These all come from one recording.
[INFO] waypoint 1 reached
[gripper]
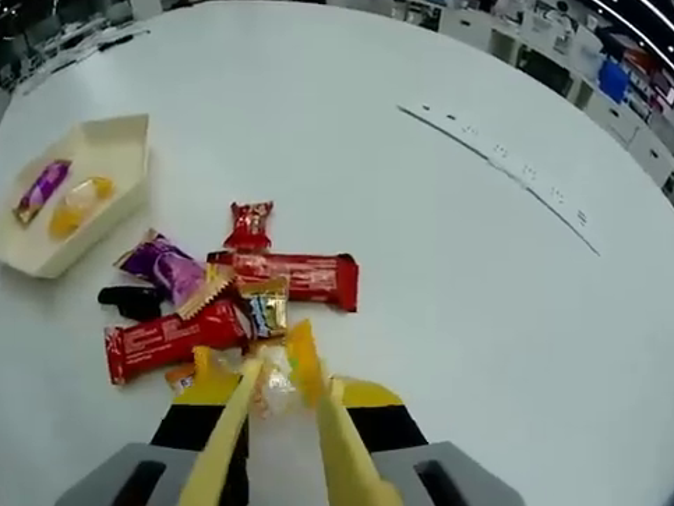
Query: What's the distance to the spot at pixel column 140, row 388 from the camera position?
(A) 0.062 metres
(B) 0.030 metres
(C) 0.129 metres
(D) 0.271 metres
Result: C
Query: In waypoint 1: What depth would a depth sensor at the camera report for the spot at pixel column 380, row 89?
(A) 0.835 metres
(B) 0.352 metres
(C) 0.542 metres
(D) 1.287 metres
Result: B
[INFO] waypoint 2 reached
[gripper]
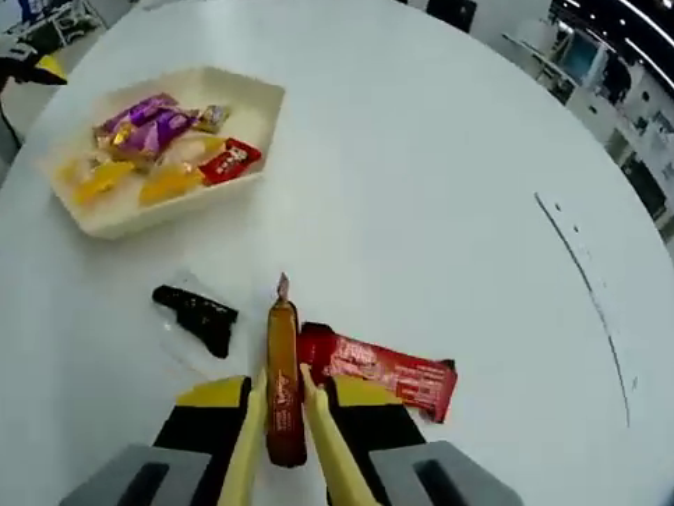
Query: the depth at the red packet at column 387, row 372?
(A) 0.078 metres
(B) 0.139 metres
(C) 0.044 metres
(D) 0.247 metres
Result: B
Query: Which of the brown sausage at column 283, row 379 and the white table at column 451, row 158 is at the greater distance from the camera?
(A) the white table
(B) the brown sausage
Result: A
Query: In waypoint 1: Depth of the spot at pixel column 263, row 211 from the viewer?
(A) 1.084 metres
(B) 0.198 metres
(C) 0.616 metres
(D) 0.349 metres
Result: B
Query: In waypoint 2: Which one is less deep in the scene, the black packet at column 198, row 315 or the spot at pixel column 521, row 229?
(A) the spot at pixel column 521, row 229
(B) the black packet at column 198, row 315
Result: B
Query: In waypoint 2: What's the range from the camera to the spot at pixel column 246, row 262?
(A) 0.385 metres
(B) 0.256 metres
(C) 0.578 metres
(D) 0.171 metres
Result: D
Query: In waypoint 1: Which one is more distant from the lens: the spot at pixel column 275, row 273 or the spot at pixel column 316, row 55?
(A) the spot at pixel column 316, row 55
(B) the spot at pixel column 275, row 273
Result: A
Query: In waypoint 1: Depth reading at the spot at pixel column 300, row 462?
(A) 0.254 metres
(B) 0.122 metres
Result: B
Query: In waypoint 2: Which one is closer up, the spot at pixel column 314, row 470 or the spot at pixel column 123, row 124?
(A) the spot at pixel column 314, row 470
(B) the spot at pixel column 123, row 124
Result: A
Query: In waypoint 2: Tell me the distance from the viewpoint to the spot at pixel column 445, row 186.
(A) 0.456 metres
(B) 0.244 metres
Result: B
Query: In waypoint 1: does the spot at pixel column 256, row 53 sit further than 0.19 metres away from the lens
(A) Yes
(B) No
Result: A
